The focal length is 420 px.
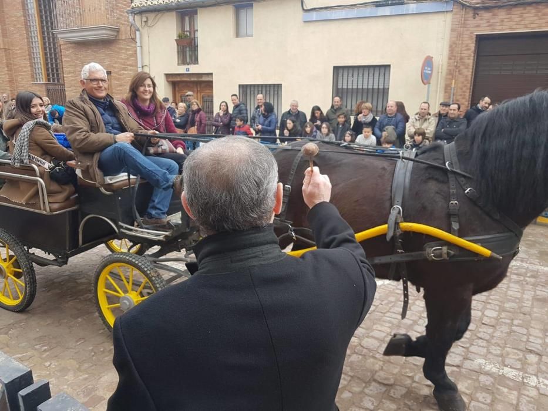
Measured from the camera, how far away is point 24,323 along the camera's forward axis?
3.83 m

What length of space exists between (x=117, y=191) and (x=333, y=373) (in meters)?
2.78

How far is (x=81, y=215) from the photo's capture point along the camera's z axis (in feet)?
12.6

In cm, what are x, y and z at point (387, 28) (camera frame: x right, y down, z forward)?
(295, -461, 1094)

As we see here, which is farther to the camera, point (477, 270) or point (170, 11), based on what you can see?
point (170, 11)

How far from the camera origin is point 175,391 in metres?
1.05

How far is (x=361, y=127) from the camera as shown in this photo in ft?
29.0

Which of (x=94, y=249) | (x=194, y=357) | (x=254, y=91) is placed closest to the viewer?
(x=194, y=357)

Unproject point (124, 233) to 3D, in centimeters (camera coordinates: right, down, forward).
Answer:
(-127, 24, 355)

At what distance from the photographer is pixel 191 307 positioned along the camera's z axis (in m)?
1.06

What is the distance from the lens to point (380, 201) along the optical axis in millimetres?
2674

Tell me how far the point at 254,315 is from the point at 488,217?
1.93 meters

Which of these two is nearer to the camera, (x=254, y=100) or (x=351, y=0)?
(x=351, y=0)

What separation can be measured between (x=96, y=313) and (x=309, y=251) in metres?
3.42

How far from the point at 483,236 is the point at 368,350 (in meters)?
1.53

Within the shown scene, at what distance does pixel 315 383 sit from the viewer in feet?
3.79

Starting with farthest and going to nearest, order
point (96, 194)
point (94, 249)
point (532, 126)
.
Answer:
point (94, 249)
point (96, 194)
point (532, 126)

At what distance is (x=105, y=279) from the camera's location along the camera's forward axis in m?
3.57

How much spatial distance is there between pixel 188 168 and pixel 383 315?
3.37 metres

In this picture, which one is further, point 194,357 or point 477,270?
point 477,270

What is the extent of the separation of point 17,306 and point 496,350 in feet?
14.1

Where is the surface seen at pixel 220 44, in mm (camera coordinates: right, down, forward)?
(-1752, -5286, 13789)

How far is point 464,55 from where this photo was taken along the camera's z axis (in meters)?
10.1
